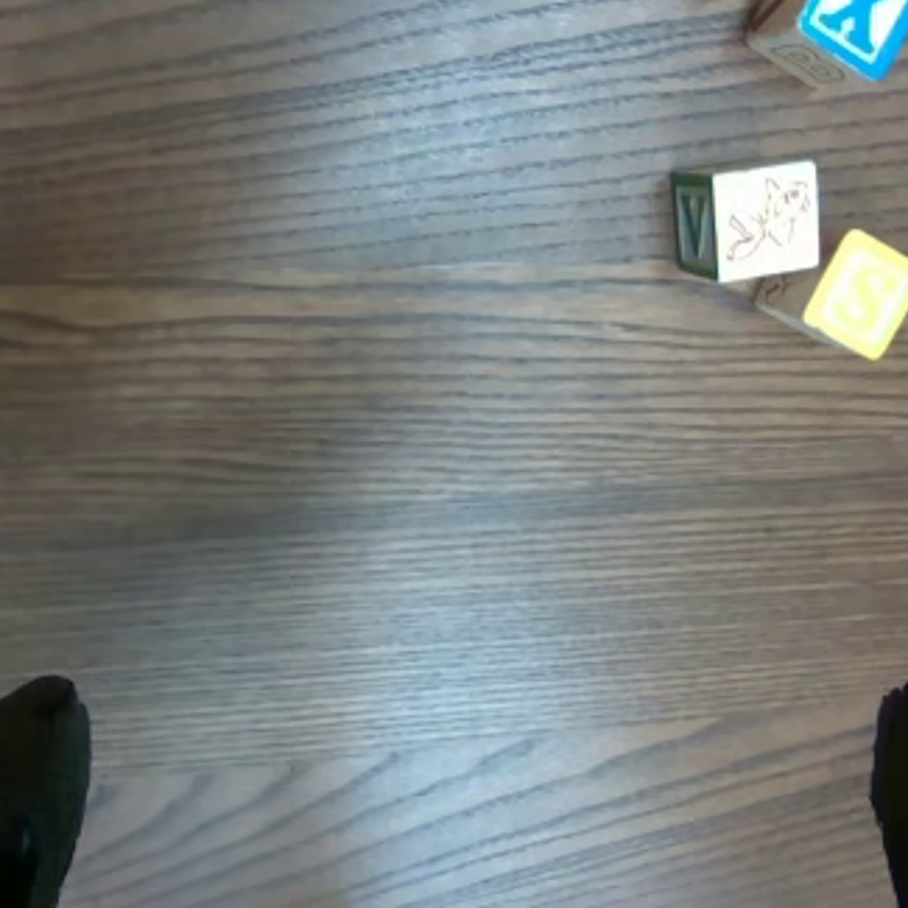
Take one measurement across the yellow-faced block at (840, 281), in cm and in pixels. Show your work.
Real size ≈ 3.3 cm
Endpoints: (812, 336), (867, 232)
Size in the image = sqrt((867 - 812)^2 + (336 - 232)^2) = 118 px
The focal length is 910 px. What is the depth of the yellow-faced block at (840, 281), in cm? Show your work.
Depth = focal length * real size / size in the image = 910 * 3.3 / 118 = 25.4 cm
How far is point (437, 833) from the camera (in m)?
0.32
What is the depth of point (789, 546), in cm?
31.3
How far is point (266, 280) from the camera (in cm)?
26.0
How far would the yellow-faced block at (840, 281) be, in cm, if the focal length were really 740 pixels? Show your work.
Depth = focal length * real size / size in the image = 740 * 3.3 / 118 = 20.7 cm
